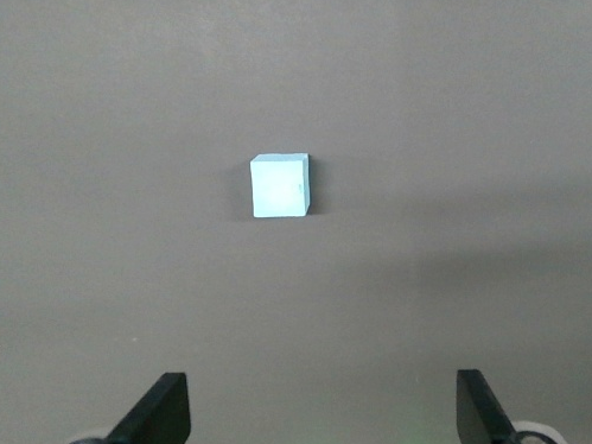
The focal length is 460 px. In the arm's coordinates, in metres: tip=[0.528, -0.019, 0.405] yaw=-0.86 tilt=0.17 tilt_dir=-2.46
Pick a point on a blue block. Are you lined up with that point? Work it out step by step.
Blue block: pixel (280, 175)
Going straight down, the gripper lands at: (346, 191)
Gap right in the image ≈ -0.065 m
Gap up in the image ≈ 0.033 m
Image right, in the arm's axes = (cos(yaw), sin(yaw)) = (cos(-0.86), sin(-0.86)) = (0.652, -0.758)
Image up, in the arm's axes = (-sin(yaw), cos(yaw)) = (0.758, 0.652)
Move = gap right × image right + gap up × image up = -0.065 × (0.652, -0.758) + 0.033 × (0.758, 0.652) = (-0.017, 0.071) m
New position = tip + move = (0.528, -0.019) + (-0.017, 0.071) = (0.511, 0.052) m
Length of the move = √((-0.017)² + 0.071²) = 0.073 m
Lined up (within 0.02 m)? 0.073 ≥ 0.02, so no
